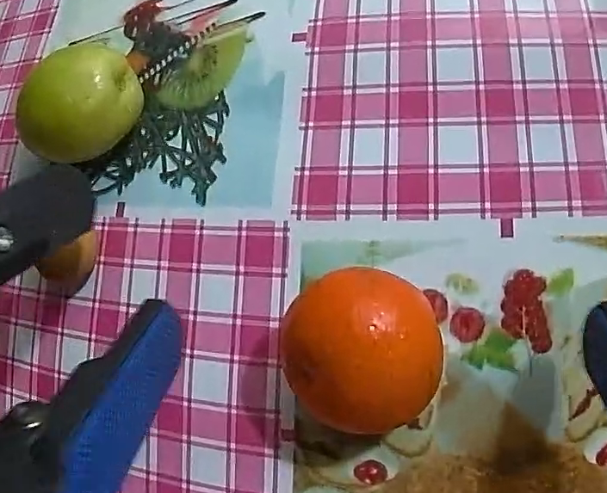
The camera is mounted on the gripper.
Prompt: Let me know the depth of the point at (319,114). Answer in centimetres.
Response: roughly 15.8 cm

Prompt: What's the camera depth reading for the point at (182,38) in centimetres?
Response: roughly 17.9 cm

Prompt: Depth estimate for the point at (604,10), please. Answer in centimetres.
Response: roughly 13.7 cm

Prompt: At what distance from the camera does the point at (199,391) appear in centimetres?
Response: roughly 15.1 cm

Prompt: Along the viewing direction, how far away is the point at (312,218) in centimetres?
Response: roughly 15.1 cm

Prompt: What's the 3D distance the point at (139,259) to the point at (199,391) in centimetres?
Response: roughly 4.6 cm

